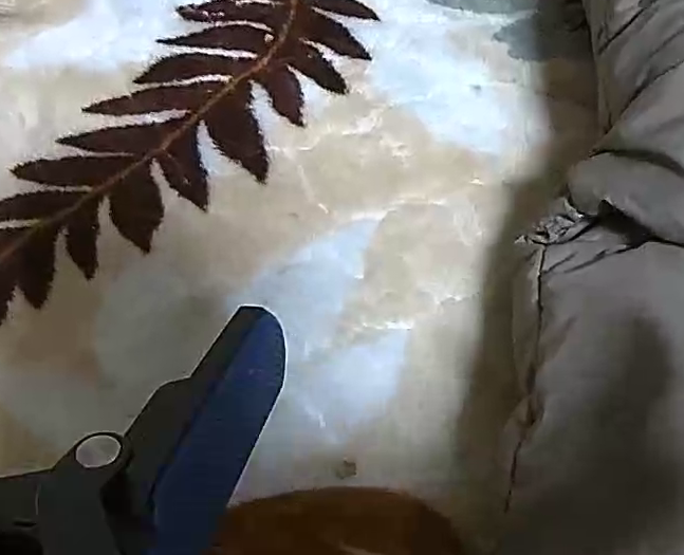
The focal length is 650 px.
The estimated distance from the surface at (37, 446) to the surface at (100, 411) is 0.8 in.
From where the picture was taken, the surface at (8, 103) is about 7.4 in away.
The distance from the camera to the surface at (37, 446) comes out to 5.7 in.
